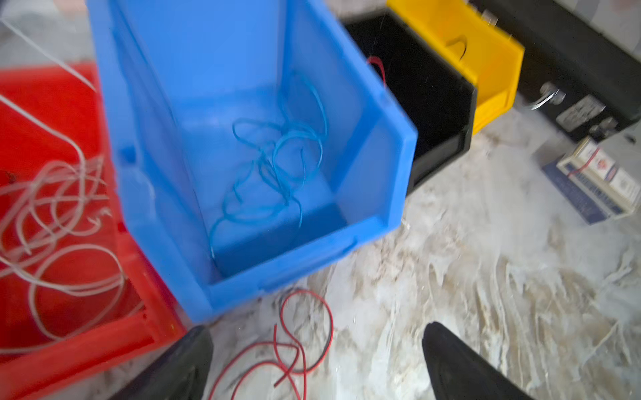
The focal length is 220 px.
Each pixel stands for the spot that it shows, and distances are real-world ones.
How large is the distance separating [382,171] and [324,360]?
141 millimetres

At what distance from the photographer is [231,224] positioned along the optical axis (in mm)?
193

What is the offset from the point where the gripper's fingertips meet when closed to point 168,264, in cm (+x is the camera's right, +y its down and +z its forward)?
(-6.4, -2.8, 0.1)

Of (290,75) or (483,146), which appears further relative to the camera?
(483,146)

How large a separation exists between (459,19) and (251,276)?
394 mm

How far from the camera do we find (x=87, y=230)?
0.558 ft

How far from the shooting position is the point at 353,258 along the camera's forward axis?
210 millimetres

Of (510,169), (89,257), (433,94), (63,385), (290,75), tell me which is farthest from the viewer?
(510,169)

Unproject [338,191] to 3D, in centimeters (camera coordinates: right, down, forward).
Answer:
(2.0, -1.4, 21.2)

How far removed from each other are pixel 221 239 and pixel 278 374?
0.106 m

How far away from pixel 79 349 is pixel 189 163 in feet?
0.463

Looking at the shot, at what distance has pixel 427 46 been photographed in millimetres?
238

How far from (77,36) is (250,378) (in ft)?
1.217

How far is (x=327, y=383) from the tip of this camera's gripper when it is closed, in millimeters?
105

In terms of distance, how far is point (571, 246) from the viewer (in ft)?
0.890

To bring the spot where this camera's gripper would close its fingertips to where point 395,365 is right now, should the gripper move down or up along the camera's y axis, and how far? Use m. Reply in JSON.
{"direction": "down", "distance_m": 0.070}

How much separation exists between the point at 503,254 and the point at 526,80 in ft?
0.997

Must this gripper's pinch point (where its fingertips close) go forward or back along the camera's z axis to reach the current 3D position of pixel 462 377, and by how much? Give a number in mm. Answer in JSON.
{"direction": "back", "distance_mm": 26}

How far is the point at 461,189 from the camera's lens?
0.886ft

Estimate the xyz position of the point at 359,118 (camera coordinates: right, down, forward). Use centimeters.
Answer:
(3.0, -5.9, 15.6)

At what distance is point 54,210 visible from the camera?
169 mm

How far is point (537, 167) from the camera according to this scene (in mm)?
313

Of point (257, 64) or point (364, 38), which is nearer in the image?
point (257, 64)

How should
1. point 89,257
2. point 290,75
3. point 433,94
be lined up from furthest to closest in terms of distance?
point 433,94, point 290,75, point 89,257

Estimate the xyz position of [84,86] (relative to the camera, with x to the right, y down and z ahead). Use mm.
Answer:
(-166, -82, 160)

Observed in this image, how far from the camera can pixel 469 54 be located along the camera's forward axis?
309 millimetres

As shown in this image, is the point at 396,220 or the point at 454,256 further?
the point at 454,256
